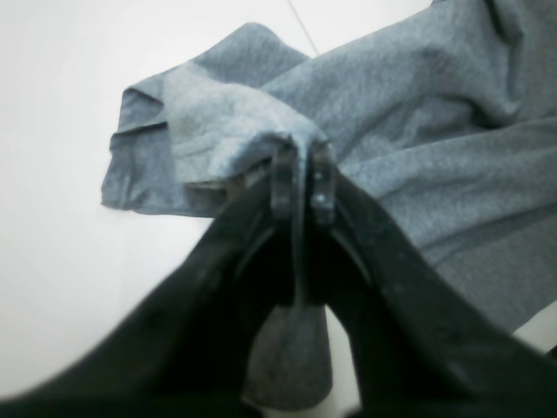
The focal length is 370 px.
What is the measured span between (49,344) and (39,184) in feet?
0.396

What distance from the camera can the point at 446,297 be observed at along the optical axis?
0.061m

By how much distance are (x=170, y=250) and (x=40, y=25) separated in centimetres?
20.3

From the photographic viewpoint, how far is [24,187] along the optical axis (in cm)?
29.5

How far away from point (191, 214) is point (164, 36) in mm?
147

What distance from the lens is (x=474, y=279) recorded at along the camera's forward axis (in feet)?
0.989

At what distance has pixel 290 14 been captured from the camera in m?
0.314

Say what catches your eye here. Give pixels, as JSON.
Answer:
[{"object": "t-shirt", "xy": [477, 118]}]

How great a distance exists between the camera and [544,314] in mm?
318

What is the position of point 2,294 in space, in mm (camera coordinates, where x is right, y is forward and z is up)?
(-204, 292, -63)

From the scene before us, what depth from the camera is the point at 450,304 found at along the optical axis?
0.060m

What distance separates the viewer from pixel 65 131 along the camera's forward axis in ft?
0.979

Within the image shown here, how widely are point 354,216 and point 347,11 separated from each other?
0.296m

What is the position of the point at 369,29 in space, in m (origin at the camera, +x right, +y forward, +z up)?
(0.081, 0.319, 0.159)

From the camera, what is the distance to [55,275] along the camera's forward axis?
0.296m
